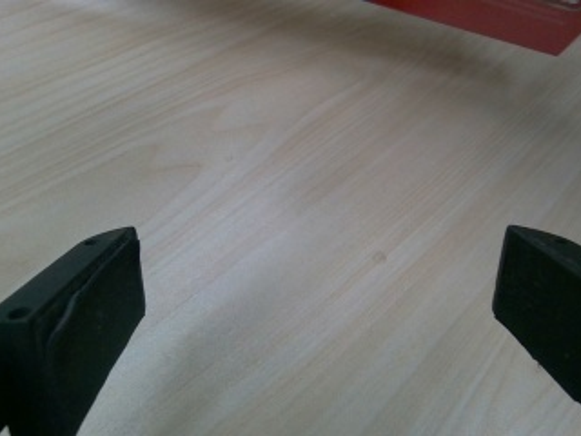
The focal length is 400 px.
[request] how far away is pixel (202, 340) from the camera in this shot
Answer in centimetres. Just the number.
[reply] 15
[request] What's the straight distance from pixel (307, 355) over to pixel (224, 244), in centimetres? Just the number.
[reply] 6
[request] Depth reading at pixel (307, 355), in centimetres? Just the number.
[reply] 16
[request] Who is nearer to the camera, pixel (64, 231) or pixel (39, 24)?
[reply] pixel (64, 231)
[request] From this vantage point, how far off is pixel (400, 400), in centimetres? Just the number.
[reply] 16
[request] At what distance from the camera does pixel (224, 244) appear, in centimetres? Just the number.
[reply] 17
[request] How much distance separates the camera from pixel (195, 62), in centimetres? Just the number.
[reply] 21
